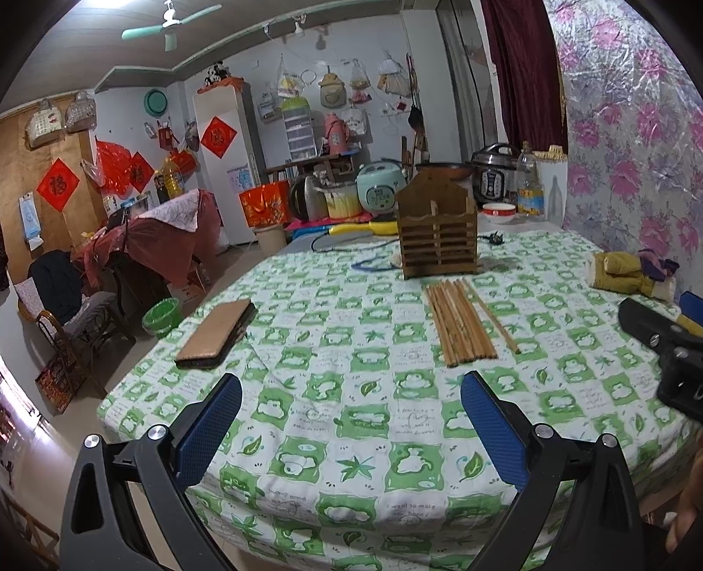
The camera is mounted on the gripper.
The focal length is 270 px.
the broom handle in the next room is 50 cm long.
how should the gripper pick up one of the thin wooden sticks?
close the jaws gently across the middle of a single stick and lift it straight up.
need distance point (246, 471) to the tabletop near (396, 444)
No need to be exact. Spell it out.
thirteen centimetres
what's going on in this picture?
two gripper arms face a table with a green and white patterned cloth in a cluttered home, with kitchen appliances at the back and bags hanging on the walls.
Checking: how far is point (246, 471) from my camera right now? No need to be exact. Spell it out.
eighteen centimetres
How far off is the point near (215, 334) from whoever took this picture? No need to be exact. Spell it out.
thirty-seven centimetres
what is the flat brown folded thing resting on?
it's lying on the patterned tablecloth.
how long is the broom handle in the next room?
50 cm
